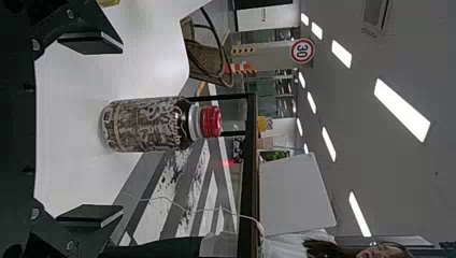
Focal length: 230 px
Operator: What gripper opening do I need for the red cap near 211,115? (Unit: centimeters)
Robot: around 2 centimeters
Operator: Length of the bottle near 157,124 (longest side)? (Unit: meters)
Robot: around 0.14 meters
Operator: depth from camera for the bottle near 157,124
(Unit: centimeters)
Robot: around 25 centimeters
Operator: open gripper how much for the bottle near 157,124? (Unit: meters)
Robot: around 0.06 meters
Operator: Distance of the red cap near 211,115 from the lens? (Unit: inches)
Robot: around 10 inches
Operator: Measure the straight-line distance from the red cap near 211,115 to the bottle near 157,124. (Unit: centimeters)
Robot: around 6 centimeters
